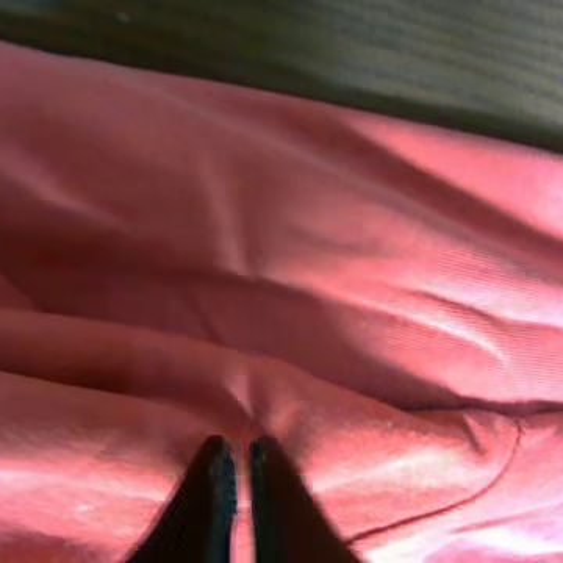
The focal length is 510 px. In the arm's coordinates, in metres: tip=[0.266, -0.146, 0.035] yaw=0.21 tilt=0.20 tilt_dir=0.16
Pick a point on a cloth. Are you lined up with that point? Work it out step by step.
Cloth: pixel (93, 263)
Where the gripper would land: (224, 412)
Gap right in the picture ≈ -0.025 m
Gap up in the picture ≈ 0.025 m
Picture right, in the arm's axes = (cos(yaw), sin(yaw)) = (cos(0.21), sin(0.21)) = (0.978, 0.208)
Picture up, in the arm's axes = (-sin(yaw), cos(yaw)) = (-0.208, 0.978)
Move = gap right × picture right + gap up × picture up = -0.025 × (0.978, 0.208) + 0.025 × (-0.208, 0.978) = (-0.030, 0.019) m
New position = tip + move = (0.266, -0.146) + (-0.030, 0.019) = (0.236, -0.127) m
Length of the move = √((-0.030)² + 0.019²) = 0.036 m
Lined up (within 0.02 m)? 0.036 ≥ 0.02, so no
